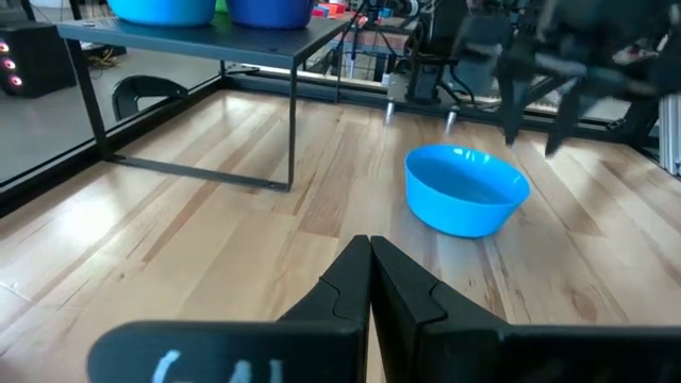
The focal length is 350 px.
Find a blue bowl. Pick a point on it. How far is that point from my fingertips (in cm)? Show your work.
Where the fingertips would meet: pixel (374, 255), depth ≈ 11.0 cm
Blue bowl: pixel (466, 189), depth ≈ 37.6 cm
Ahead = object depth - fingertip depth = 37.6 - 11.0 = 26.6 cm
Right of the fingertips ≈ 12.5 cm
Down from the fingertips ≈ -2.4 cm
Total distance = √(ahead² + right² + down²) = √(26.6² + 12.5² + (-2.4)²) = 29.5 cm
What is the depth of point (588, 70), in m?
0.287
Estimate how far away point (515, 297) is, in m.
0.267
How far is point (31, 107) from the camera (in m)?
2.503
